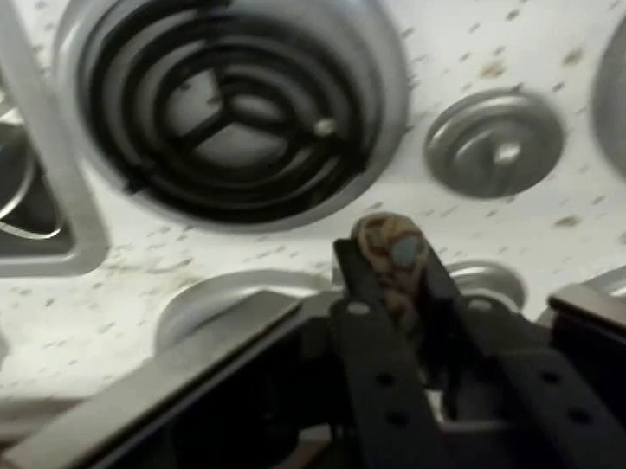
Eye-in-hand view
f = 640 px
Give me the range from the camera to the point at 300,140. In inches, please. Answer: 9.5 inches
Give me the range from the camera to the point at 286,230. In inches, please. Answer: 10.8 inches
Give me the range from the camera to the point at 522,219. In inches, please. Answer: 11.2 inches
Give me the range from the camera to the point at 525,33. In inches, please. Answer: 8.7 inches
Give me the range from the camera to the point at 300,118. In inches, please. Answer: 9.2 inches
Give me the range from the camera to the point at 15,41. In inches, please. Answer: 8.9 inches
